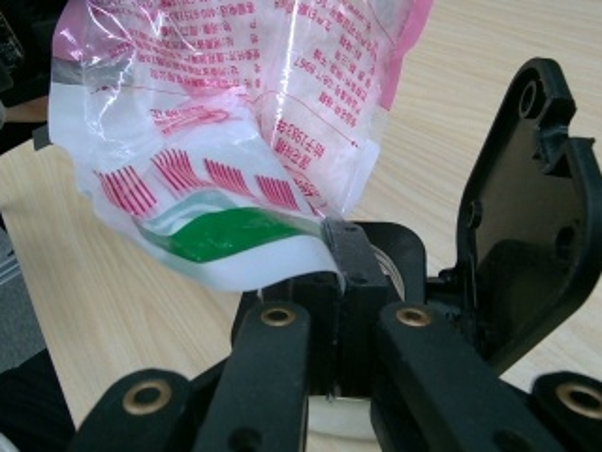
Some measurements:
sensor-to-spot at (66, 68) distance = 0.107 metres
farther object (the spot at (508, 78) | the spot at (544, 177)) = the spot at (508, 78)
which farther the spot at (21, 338) or the spot at (401, 202) = the spot at (21, 338)
Distance (the spot at (508, 78), the spot at (544, 177)) = 0.322 metres
the spot at (514, 115) to the spot at (21, 338) dist = 1.277 metres
the spot at (514, 115) distance to camera = 0.119 metres
estimated depth of the spot at (525, 81) = 0.116 metres
